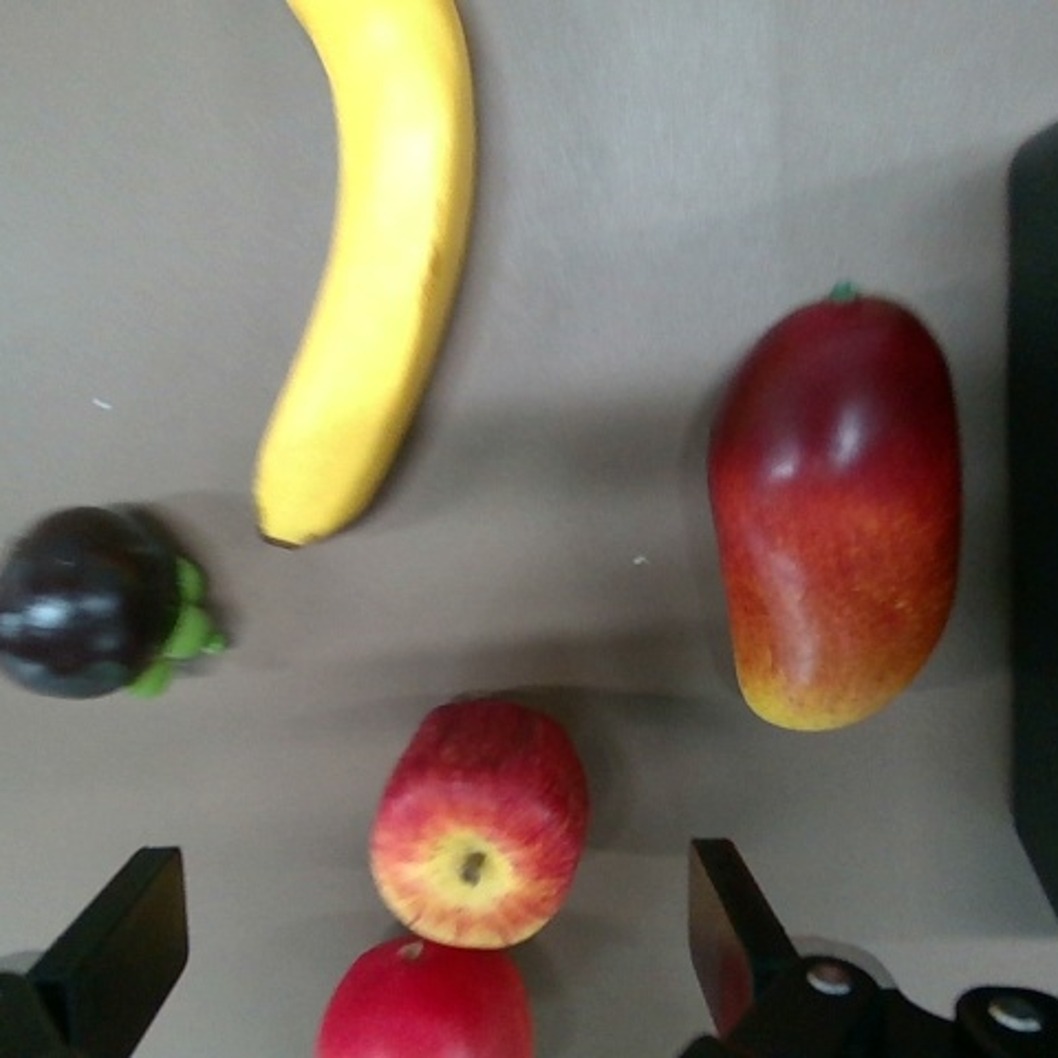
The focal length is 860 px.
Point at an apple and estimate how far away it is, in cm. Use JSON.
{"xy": [481, 814], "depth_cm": 24.1}
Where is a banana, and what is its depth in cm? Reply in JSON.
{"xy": [393, 56], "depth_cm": 20.7}
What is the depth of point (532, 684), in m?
0.295
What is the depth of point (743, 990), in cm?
11.6
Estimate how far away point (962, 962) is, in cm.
29.8
